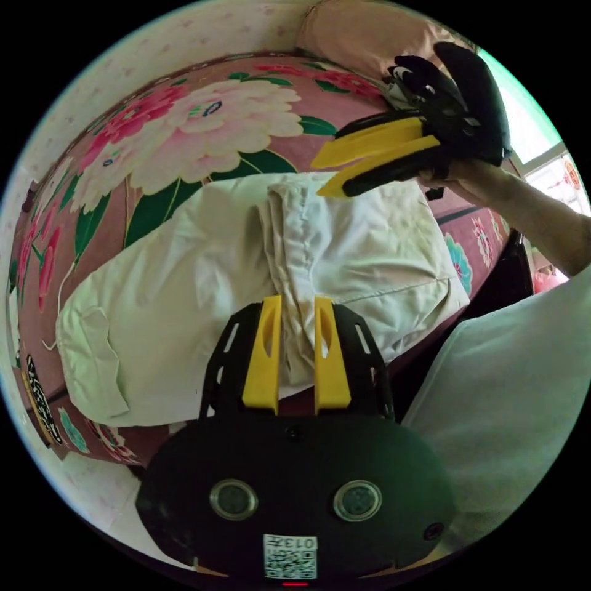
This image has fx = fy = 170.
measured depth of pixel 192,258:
175 millimetres
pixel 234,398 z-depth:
62 millimetres
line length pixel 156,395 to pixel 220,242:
215 millimetres
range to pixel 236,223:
175 millimetres
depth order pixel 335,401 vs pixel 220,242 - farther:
pixel 220,242
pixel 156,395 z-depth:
162 millimetres
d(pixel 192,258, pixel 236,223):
63 millimetres
